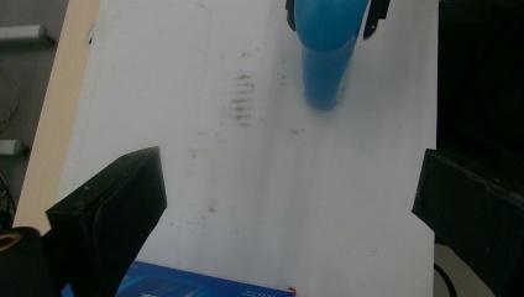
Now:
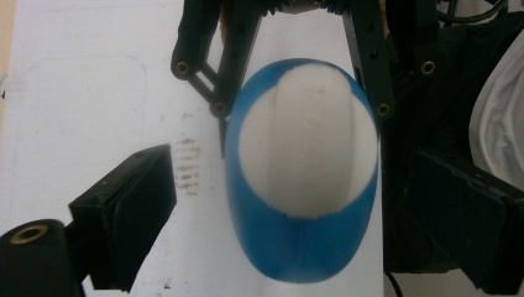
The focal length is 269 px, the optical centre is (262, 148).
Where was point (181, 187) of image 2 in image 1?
[234, 118]
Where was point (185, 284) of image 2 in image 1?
[230, 208]
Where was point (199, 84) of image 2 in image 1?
moved
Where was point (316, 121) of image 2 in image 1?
moved
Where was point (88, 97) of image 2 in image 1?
[159, 39]
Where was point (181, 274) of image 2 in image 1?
[226, 198]
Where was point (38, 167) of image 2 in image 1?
[111, 97]
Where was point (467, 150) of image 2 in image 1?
out of view
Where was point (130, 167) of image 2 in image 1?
on the gripper
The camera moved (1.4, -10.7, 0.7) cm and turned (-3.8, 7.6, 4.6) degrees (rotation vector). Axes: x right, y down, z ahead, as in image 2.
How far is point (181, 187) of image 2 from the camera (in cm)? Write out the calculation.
In image 1: (234, 118)
Lens distortion: small
Without the rotation = (234, 118) rotated by (3.8, -7.6, -4.6) degrees = (194, 103)
Parallax in y = 103 - 187 = -84 px
Pixels from centre = 103 - 148 = -45 px
Depth = (focal length · move down - pixels from centre · move ahead) / parallax = (269 · (-10.7) - (-45) · 0.7) / (-84) = (-2878.3 - (-31.5)) / (-84) = -2846.8 / (-84) = 33.9 cm
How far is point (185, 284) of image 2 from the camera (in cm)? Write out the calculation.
In image 1: (230, 208)
Lens distortion: small
Without the rotation = (230, 208) rotated by (3.8, -7.6, -4.6) degrees = (198, 195)
Parallax in y = 195 - 284 = -89 px
Pixels from centre = 195 - 148 = 47 px
Depth = (focal length · move down - pixels from centre · move ahead) / parallax = (269 · (-10.7) - 47 · 0.7) / (-89) = (-2878.3 - 32.9) / (-89) = -2911.2 / (-89) = 32.7 cm
